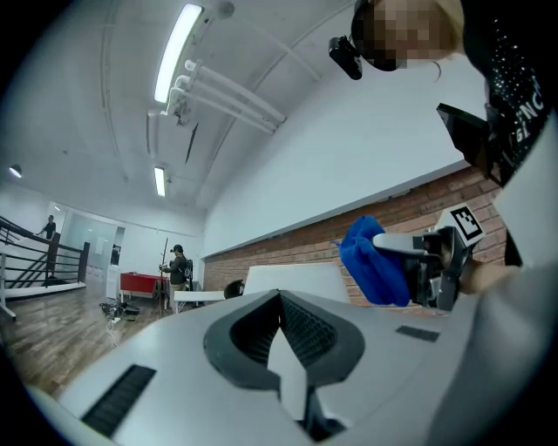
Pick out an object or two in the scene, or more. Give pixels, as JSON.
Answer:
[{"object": "white ceiling", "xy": [78, 113]}]

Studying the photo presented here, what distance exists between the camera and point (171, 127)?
129.2 centimetres

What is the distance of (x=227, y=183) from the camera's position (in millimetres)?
2779

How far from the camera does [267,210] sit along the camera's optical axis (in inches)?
50.06

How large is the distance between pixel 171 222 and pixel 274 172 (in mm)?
4170

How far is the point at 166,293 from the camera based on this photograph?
2360 millimetres

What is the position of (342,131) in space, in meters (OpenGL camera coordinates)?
(0.444, 0.647, -0.753)

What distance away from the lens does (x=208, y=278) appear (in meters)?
3.206

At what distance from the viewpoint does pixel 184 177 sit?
2.868m

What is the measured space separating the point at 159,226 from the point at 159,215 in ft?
1.126

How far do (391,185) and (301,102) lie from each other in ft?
4.888

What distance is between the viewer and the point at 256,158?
5.892 ft

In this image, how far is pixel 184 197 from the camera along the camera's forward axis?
3674 mm

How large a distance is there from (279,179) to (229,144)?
1594 millimetres

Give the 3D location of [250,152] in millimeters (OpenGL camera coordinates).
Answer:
(-474, 1215, -2066)

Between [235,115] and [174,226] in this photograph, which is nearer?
[235,115]

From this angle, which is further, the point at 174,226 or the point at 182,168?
the point at 174,226

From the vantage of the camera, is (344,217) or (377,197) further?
(344,217)
